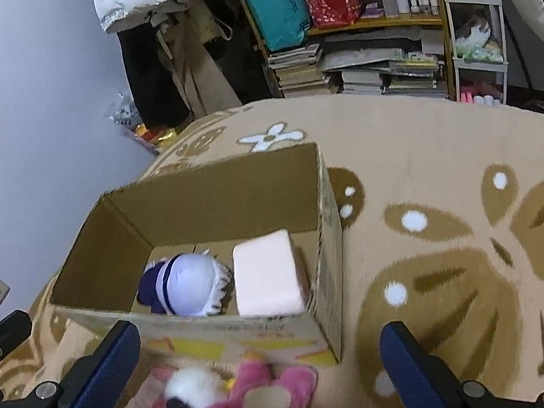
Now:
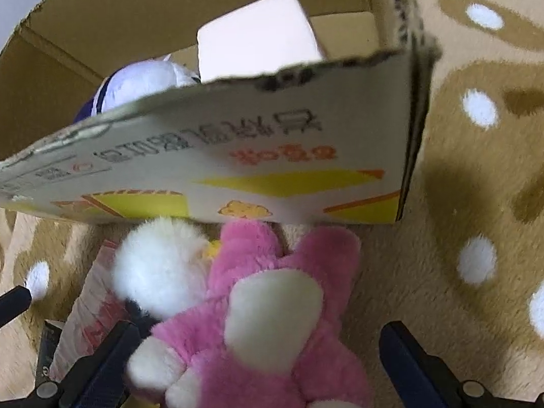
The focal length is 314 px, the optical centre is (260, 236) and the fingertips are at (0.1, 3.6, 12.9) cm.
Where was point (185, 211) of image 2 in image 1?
[220, 354]
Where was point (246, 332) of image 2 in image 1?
out of view
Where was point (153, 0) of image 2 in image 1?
[202, 211]
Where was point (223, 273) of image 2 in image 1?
[240, 386]
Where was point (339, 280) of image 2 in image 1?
[300, 392]
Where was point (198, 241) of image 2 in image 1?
[222, 381]
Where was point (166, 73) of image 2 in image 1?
[208, 267]
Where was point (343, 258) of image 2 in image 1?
[302, 382]
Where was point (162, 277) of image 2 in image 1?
[201, 391]
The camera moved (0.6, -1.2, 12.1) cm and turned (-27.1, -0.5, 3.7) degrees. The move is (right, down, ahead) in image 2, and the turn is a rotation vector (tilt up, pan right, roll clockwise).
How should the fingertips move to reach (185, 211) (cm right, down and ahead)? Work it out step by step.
Match in image 1: (220, 354)
Lens distortion: small
Corrected for the turn = (220, 354) rotated by (27.1, 0.5, -3.7) degrees = (228, 202)
Disparity in x = 228 - 185 = 43 px
Pixels from centre = 228 - 260 = -32 px
Depth = (focal length * move right - pixels from centre * move ahead) / disparity = (314 * 0.6 - (-32) * 12.1) / 43 = (188.4 - (-387.2)) / 43 = 575.6 / 43 = 13.4 cm
Right of the camera = (x - centre x) * depth / focal length = (185 - 260) * 13.4 / 314 = -3.2 cm
Down from the camera = (y - centre y) * depth / focal length = (211 - 236) * 13.4 / 314 = -1.1 cm
From the fingertips = (right, down, depth) - fingertips = (-3.2, -1.1, 13.4) - (0.1, 3.6, 12.9) = (-3.3, -4.7, 0.5) cm
If I closed now, would that point be between the fingertips? no
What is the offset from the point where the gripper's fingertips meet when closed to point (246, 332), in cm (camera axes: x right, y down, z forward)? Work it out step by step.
Match in image 1: out of view, so can't triangulate
Estimated depth: about 9.4 cm
Right of the camera = (x - centre x) * depth / focal length = (246 - 260) * 9.4 / 314 = -0.4 cm
Down from the camera = (y - centre y) * depth / focal length = (332 - 236) * 9.4 / 314 = 2.9 cm
From the fingertips = (right, down, depth) - fingertips = (-0.4, 2.9, 9.4) - (0.1, 3.6, 12.9) = (-0.5, -0.7, -3.5) cm
If I closed now, would that point be between the fingertips? maybe
